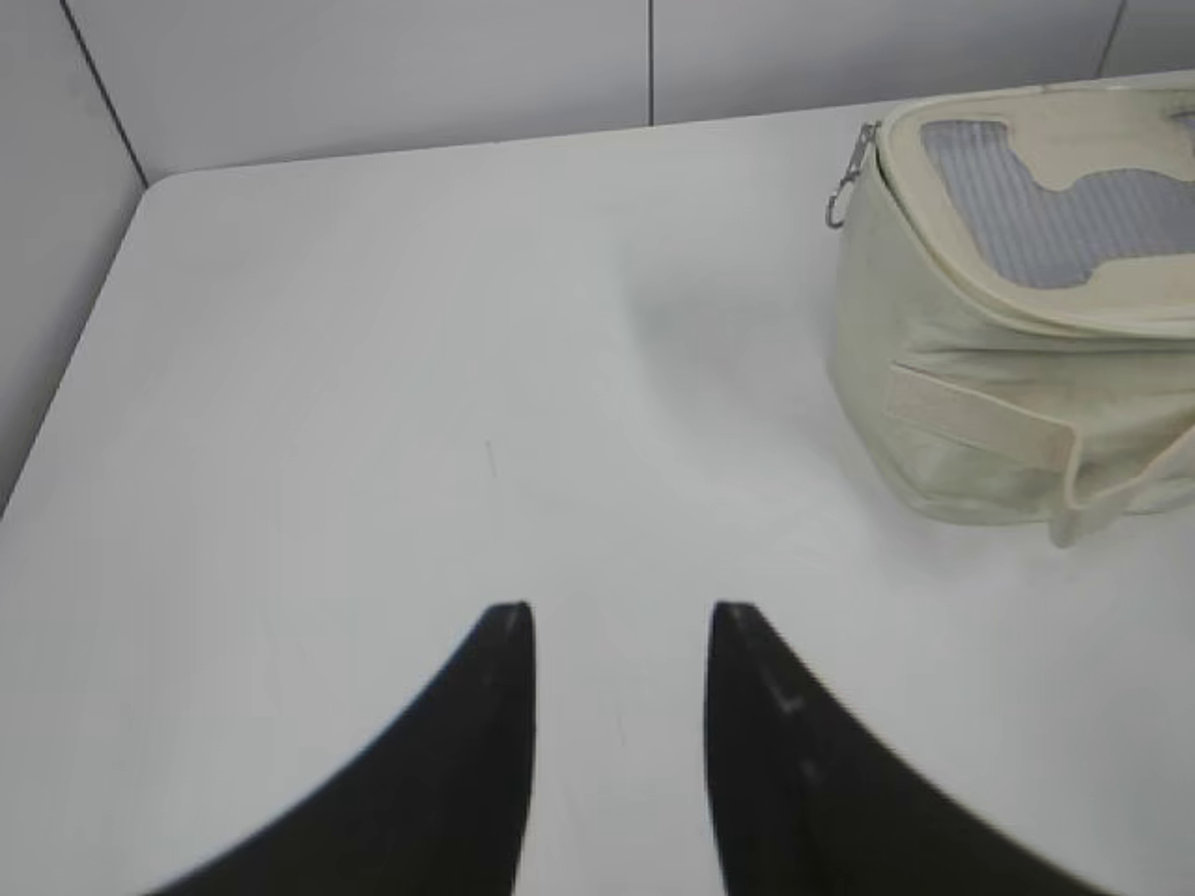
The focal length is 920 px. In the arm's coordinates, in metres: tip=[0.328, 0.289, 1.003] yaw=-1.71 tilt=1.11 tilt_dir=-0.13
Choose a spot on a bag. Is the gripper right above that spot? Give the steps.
Bag: at (1007, 391)
Going straight down, the gripper lands: below the picture
Error right in the picture ~ 0.153 m
Error up in the picture ~ 0.200 m
Picture right, in the arm's axes = (cos(yaw), sin(yaw)) = (cos(-1.71), sin(-1.71)) = (-0.139, -0.990)
Picture up, in the arm's axes = (-sin(yaw), cos(yaw)) = (0.990, -0.139)
Move = error right * picture right + error up * picture up = 0.153 * (-0.139, -0.990) + 0.200 * (0.990, -0.139) = (0.177, -0.179) m
Target = tip + move = (0.328, 0.289) + (0.177, -0.179) = (0.505, 0.110) m
Length of the move = sqrt(0.177**2 + (-0.179)**2) = 0.252 m
Lined up (within 0.02 m)? 0.252 >= 0.02, so no
